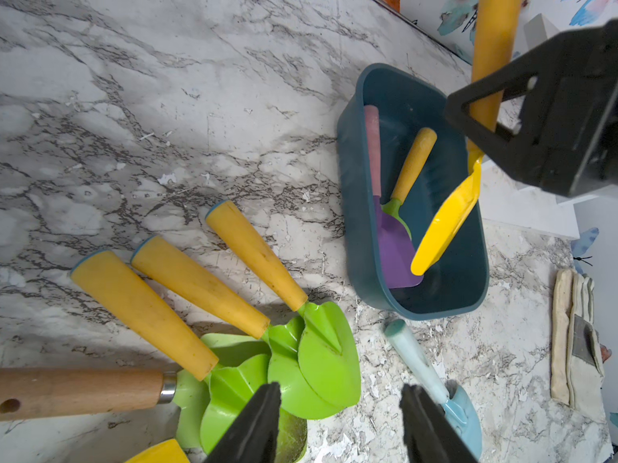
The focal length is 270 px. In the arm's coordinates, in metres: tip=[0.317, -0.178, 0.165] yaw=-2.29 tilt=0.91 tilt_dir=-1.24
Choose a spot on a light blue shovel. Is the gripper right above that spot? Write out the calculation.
Light blue shovel: at (442, 391)
Where the gripper would land: (248, 362)
Offset right in the image ~ 0.216 m
Offset up in the image ~ -0.041 m
Image right, in the arm's axes = (cos(yaw), sin(yaw)) = (cos(-2.29), sin(-2.29)) = (-0.659, -0.752)
Image up, in the arm's axes = (-sin(yaw), cos(yaw)) = (0.752, -0.659)
Move = offset right * image right + offset up * image up = 0.216 * (-0.659, -0.752) + (-0.041) * (0.752, -0.659) = (-0.173, -0.135) m
Target = tip + move = (0.317, -0.178) + (-0.173, -0.135) = (0.144, -0.313) m
Length of the move = sqrt((-0.173)**2 + (-0.135)**2) = 0.219 m
Lined up (within 0.02 m)? 0.219 >= 0.02, so no
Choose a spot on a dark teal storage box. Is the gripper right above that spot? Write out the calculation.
Dark teal storage box: at (367, 258)
Where the gripper would land: (248, 362)
Offset right in the image ~ 0.087 m
Offset up in the image ~ 0.077 m
Image right, in the arm's axes = (cos(yaw), sin(yaw)) = (cos(-2.29), sin(-2.29)) = (-0.659, -0.752)
Image up, in the arm's axes = (-sin(yaw), cos(yaw)) = (0.752, -0.659)
Move = offset right * image right + offset up * image up = 0.087 * (-0.659, -0.752) + 0.077 * (0.752, -0.659) = (0.001, -0.116) m
Target = tip + move = (0.317, -0.178) + (0.001, -0.116) = (0.318, -0.294) m
Length of the move = sqrt(0.001**2 + (-0.116)**2) = 0.116 m
Lined up (within 0.02 m)? 0.116 >= 0.02, so no
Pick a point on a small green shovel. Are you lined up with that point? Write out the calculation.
Small green shovel: at (399, 208)
Where the gripper would land: (248, 362)
Offset right in the image ~ 0.175 m
Offset up in the image ~ 0.157 m
Image right, in the arm's axes = (cos(yaw), sin(yaw)) = (cos(-2.29), sin(-2.29)) = (-0.659, -0.752)
Image up, in the arm's axes = (-sin(yaw), cos(yaw)) = (0.752, -0.659)
Move = offset right * image right + offset up * image up = 0.175 * (-0.659, -0.752) + 0.157 * (0.752, -0.659) = (0.003, -0.235) m
Target = tip + move = (0.317, -0.178) + (0.003, -0.235) = (0.320, -0.413) m
Length of the move = sqrt(0.003**2 + (-0.235)**2) = 0.235 m
Lined up (within 0.02 m)? 0.235 >= 0.02, so no
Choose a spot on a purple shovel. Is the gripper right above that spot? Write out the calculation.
Purple shovel: at (394, 249)
Where the gripper would land: (248, 362)
Offset right in the image ~ 0.145 m
Offset up in the image ~ 0.099 m
Image right, in the arm's axes = (cos(yaw), sin(yaw)) = (cos(-2.29), sin(-2.29)) = (-0.659, -0.752)
Image up, in the arm's axes = (-sin(yaw), cos(yaw)) = (0.752, -0.659)
Move = offset right * image right + offset up * image up = 0.145 * (-0.659, -0.752) + 0.099 * (0.752, -0.659) = (-0.021, -0.174) m
Target = tip + move = (0.317, -0.178) + (-0.021, -0.174) = (0.296, -0.352) m
Length of the move = sqrt((-0.021)**2 + (-0.174)**2) = 0.175 m
Lined up (within 0.02 m)? 0.175 >= 0.02, so no
